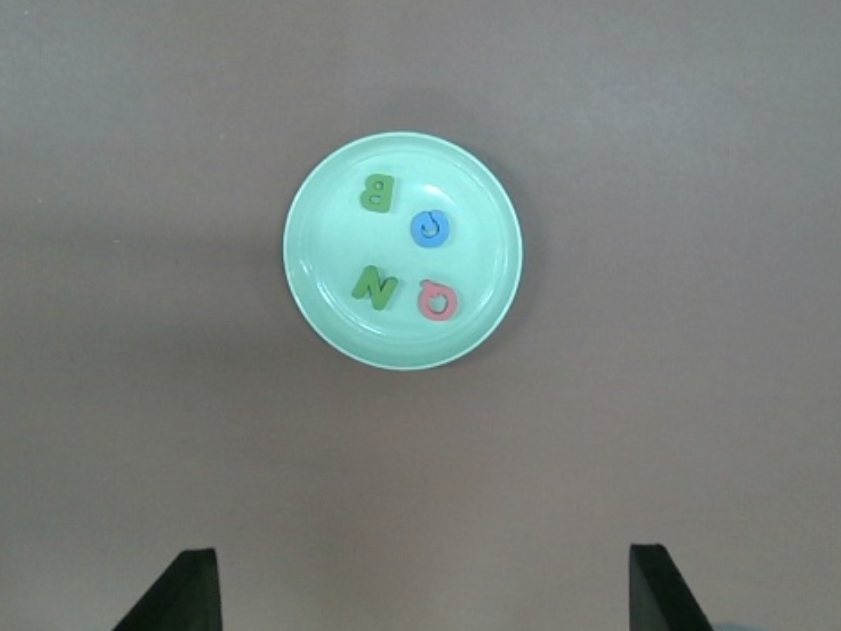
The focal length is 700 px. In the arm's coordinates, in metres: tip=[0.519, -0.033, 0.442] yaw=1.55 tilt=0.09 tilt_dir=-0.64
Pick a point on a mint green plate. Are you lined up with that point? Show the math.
Mint green plate: pixel (400, 239)
Where the gripper would land: (480, 276)
Gap right in the picture ≈ -0.068 m
Gap up in the picture ≈ 0.033 m
Picture right, in the arm's axes = (cos(yaw), sin(yaw)) = (cos(1.55), sin(1.55)) = (0.021, 1.000)
Picture up, in the arm's axes = (-sin(yaw), cos(yaw)) = (-1.000, 0.021)
Move = gap right · picture right + gap up · picture up = -0.068 · (0.021, 1.000) + 0.033 · (-1.000, 0.021) = (-0.034, -0.067) m
New position = tip + move = (0.519, -0.033) + (-0.034, -0.067) = (0.485, -0.100) m
Length of the move = √((-0.034)² + (-0.067)²) = 0.075 m
Lined up (within 0.02 m)? 0.075 ≥ 0.02, so no
